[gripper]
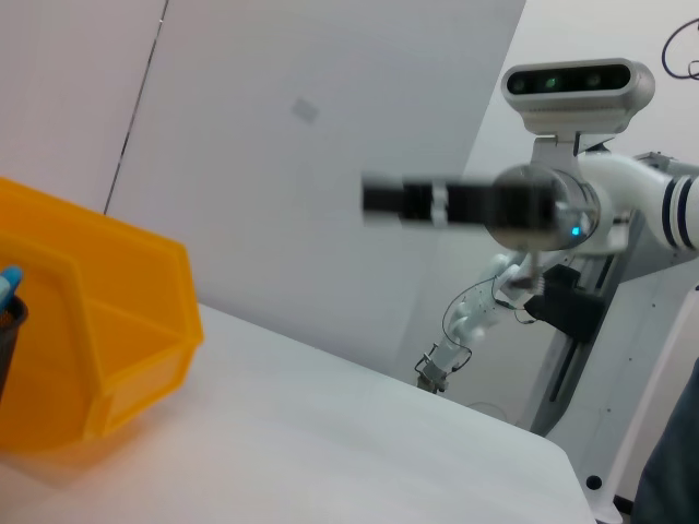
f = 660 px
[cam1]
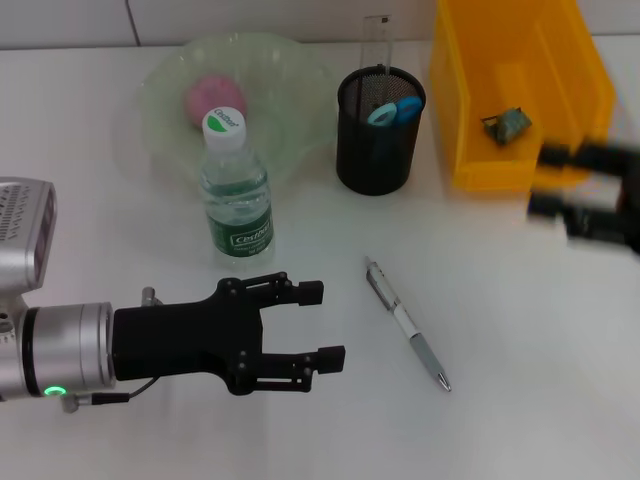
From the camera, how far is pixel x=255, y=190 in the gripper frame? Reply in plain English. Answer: I'd say 0.801 metres.
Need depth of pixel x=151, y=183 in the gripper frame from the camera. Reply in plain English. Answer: It's roughly 0.817 metres from the lens.
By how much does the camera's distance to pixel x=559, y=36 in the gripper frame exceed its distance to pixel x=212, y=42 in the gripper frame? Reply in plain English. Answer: Estimated 1.500 metres.
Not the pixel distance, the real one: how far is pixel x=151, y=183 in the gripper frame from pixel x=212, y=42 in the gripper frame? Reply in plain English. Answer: Estimated: 0.185 metres.
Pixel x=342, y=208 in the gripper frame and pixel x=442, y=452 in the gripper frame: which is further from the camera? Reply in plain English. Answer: I'd go with pixel x=342, y=208 in the gripper frame.
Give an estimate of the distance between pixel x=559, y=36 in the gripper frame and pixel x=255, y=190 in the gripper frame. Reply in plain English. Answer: Close to 1.842 metres.
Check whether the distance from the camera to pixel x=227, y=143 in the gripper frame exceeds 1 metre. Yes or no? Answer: No
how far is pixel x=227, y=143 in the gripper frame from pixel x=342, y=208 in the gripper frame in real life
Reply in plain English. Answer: My estimate is 0.158 metres.
